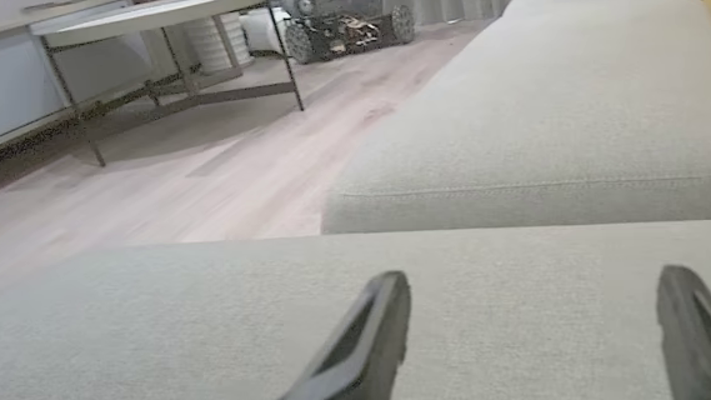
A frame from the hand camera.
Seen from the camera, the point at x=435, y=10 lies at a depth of 390.5 cm.
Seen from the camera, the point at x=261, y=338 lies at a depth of 42.7 cm.
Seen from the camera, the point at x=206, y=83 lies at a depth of 340.0 cm.
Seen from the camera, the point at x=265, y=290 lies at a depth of 49.4 cm.
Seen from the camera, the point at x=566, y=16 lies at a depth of 129.3 cm.
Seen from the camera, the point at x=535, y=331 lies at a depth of 34.3 cm.
